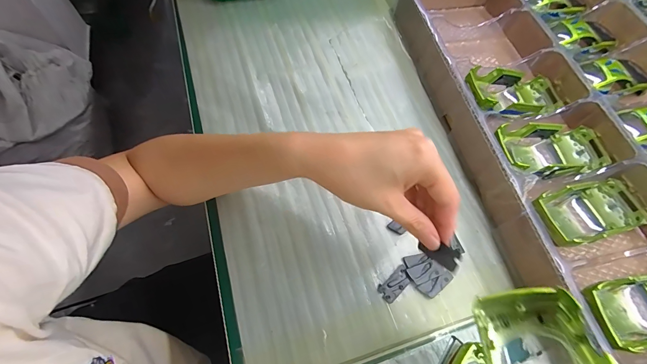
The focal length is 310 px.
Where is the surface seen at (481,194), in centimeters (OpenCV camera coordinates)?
(17.0, 1.3, 33.2)

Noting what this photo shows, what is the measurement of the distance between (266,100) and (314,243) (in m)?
0.195

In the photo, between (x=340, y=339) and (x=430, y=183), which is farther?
(x=340, y=339)

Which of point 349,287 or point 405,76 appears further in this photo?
point 405,76

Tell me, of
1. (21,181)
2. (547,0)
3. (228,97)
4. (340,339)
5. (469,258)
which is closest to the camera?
(21,181)

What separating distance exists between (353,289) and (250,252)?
10.5cm

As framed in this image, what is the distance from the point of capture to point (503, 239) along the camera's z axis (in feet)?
0.995

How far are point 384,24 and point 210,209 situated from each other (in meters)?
0.370

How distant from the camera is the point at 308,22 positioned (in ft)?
1.485

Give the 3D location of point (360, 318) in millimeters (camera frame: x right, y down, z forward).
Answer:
(32, 121, 275)

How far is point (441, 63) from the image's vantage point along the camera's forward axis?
1.204 feet

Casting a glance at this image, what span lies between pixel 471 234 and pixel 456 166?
3.18 inches

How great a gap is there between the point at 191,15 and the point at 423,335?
0.513 meters

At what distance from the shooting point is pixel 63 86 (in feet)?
3.429

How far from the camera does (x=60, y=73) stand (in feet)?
3.419

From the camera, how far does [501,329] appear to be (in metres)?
0.190

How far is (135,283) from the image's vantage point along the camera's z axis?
1.555ft

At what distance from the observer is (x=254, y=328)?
0.885 feet

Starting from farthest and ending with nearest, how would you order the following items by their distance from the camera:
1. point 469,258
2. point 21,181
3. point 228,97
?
point 228,97
point 469,258
point 21,181

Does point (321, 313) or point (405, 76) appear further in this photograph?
point (405, 76)

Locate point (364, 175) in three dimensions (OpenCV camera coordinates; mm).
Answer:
(26, -4, 197)

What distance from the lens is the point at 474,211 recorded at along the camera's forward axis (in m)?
0.327

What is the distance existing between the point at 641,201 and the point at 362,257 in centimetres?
29.5
